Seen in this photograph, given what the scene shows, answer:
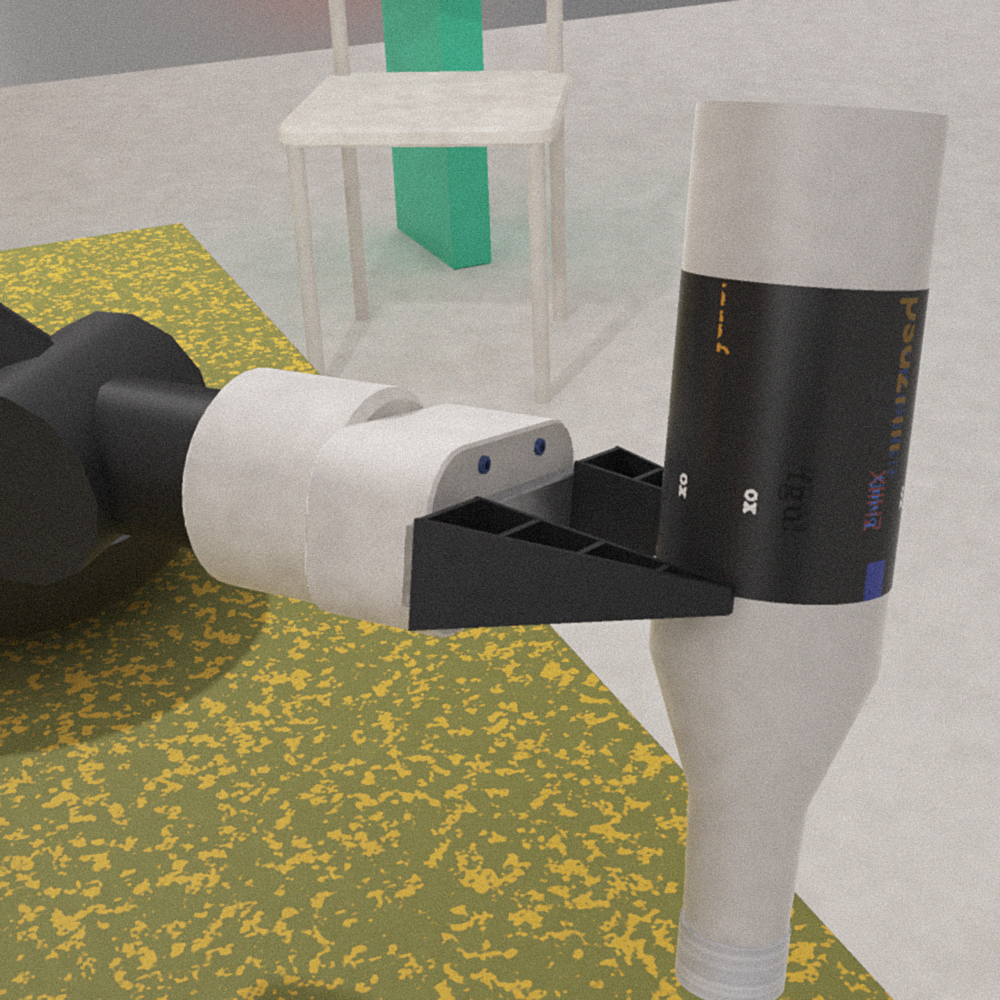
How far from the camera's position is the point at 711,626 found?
36.7 centimetres

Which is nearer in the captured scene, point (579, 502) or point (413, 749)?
point (579, 502)

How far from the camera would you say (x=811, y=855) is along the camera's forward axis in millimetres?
1497

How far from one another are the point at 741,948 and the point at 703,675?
0.080 metres

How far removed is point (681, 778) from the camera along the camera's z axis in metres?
0.589

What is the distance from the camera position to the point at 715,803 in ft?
1.277

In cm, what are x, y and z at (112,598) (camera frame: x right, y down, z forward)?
(-17.3, 4.4, 67.6)

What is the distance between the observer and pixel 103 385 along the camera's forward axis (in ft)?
1.534

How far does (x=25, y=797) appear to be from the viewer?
593 mm

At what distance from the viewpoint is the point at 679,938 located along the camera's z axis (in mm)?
411

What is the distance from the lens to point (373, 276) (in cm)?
311.3

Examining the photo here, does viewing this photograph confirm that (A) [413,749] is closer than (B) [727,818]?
No

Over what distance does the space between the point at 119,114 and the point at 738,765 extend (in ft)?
14.706

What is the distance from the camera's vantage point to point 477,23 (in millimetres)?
2929

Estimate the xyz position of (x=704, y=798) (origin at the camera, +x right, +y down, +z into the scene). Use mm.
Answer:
(53, 77, 392)

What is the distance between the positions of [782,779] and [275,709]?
0.309 meters

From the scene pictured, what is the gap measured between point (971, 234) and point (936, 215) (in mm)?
3043

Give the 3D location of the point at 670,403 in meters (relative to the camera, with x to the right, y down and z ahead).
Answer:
(0.043, -0.024, 0.378)

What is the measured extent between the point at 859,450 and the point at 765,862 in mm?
113

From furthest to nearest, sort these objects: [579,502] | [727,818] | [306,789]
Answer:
[306,789] > [579,502] > [727,818]

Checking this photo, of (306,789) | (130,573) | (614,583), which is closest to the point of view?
(614,583)

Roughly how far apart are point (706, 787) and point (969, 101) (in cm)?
427.5
